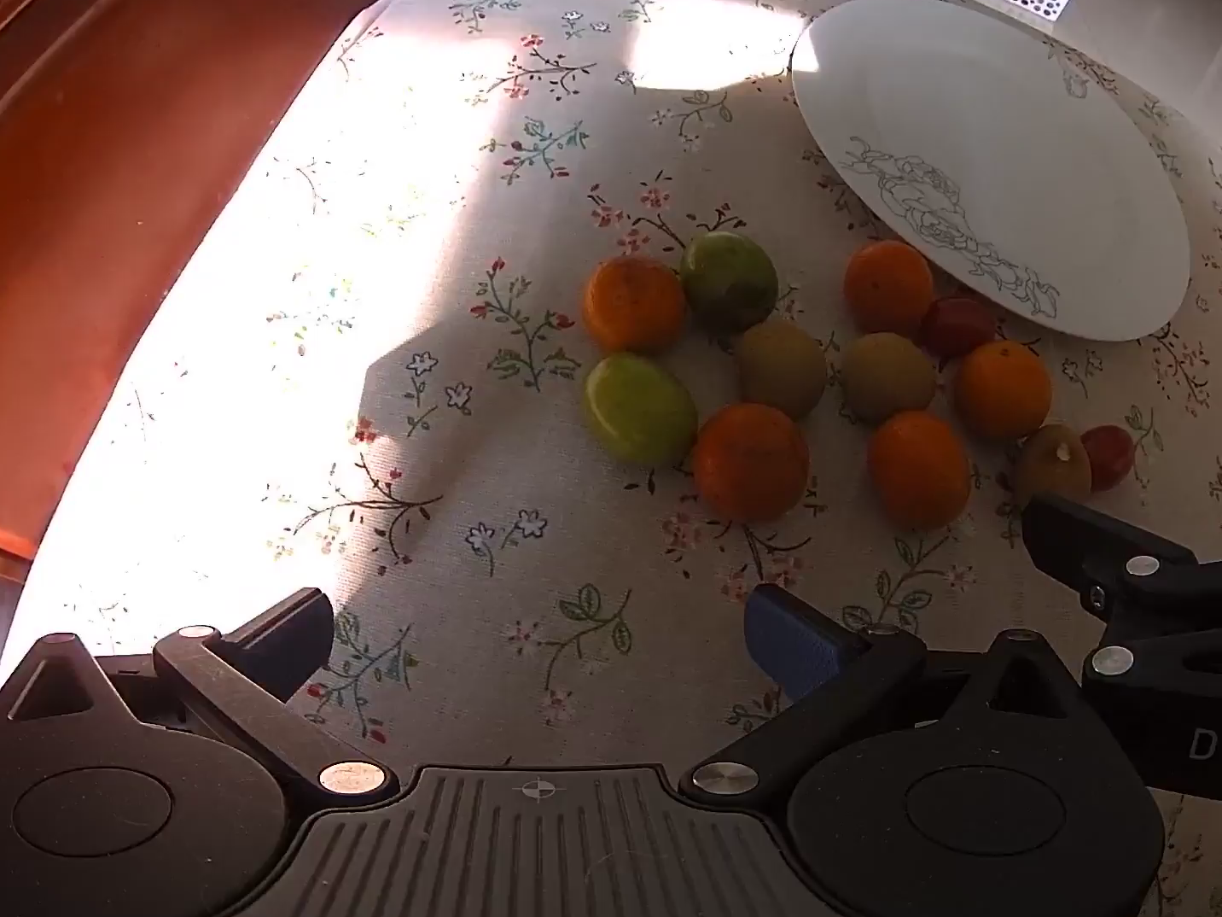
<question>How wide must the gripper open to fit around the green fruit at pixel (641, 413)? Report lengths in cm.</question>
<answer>3.4 centimeters.</answer>
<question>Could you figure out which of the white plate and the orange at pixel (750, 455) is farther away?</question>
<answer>The white plate.</answer>
